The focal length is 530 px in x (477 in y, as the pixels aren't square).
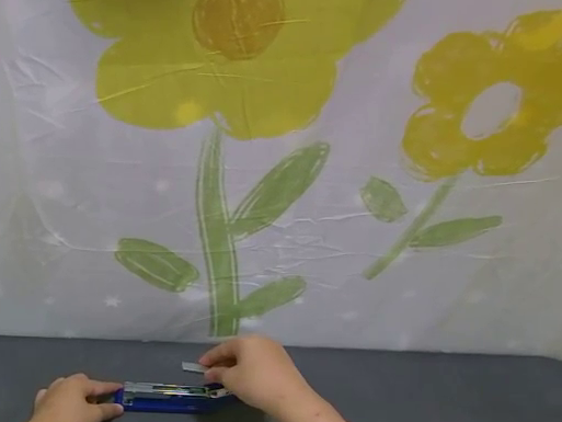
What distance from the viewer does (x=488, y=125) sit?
1.981ft

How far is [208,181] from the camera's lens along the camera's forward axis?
561 millimetres

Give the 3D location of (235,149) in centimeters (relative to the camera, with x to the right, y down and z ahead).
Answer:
(-4.6, -6.8, 54.4)

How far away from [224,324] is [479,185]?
1.141 feet

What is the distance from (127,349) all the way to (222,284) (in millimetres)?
176

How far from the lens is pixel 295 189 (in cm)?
60.3

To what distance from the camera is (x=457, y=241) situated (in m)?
0.694

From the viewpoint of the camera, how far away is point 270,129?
0.544 metres

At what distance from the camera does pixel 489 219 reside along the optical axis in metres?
0.683

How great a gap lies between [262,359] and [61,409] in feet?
0.719

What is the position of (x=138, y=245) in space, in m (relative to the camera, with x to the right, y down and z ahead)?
(-0.161, 0.042, 0.596)

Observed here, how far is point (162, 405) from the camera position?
61.4 centimetres

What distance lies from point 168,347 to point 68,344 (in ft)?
0.469

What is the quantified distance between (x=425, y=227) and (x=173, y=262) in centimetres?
29.0

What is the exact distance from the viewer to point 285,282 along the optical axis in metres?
0.693

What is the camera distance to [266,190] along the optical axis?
1.944ft

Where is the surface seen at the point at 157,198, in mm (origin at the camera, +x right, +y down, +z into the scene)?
(-128, -17, 556)
